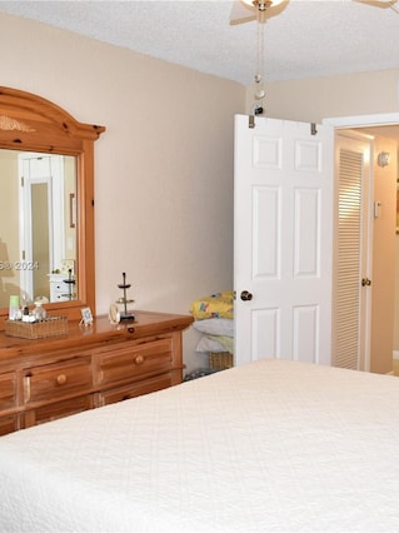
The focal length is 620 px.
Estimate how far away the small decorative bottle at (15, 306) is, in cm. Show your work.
Endpoints: (14, 294), (14, 320)
Physical span: about 12.6 cm
Span in the image = 320 - 294 = 26 px
Distance from the camera = focal length * physical span / span in the image = 620 * 12.6 / 26 = 300.5 cm
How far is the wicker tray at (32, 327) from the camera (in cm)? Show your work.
Endpoints: (4, 331), (68, 326)
Physical span: about 30.1 cm
Span in the image = sqrt((68 - 4)^2 + (331 - 326)^2) = 64 px
Distance from the camera = focal length * physical span / span in the image = 620 * 30.1 / 64 = 291.6 cm
